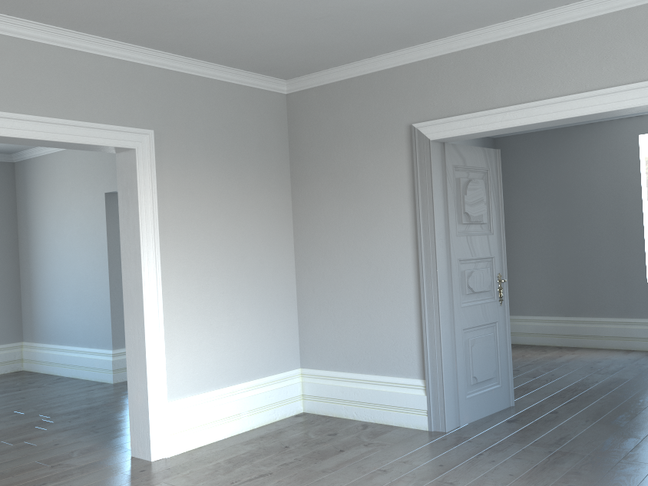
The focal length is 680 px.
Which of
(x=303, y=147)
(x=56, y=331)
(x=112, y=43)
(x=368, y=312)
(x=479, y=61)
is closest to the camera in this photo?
(x=112, y=43)

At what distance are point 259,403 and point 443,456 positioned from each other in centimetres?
156

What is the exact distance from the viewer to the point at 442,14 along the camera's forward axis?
4205mm

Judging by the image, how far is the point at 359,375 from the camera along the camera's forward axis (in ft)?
17.4

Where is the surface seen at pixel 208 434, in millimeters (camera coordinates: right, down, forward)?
(-821, 1363, 4818)

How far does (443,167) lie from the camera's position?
195 inches

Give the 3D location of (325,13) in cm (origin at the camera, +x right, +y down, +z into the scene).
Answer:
(1, -137, 405)

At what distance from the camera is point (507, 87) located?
449cm

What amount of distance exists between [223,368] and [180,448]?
662 mm

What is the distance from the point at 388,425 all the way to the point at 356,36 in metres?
2.80

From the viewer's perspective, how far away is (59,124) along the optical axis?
4.04 meters

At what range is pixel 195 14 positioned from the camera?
3.94 metres

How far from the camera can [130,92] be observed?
448 centimetres

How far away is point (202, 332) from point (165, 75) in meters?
1.83

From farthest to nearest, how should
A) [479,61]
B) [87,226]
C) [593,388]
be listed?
[87,226], [593,388], [479,61]

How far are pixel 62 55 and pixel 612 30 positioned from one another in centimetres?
330

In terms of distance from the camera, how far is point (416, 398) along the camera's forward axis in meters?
4.94

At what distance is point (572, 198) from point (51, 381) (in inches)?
254

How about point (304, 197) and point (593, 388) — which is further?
point (593, 388)

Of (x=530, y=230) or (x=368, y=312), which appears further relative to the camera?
(x=530, y=230)

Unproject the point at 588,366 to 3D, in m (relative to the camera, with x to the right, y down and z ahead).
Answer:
(2.69, 1.26, 6.99)

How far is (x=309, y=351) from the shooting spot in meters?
5.62

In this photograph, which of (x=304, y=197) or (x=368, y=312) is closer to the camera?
(x=368, y=312)
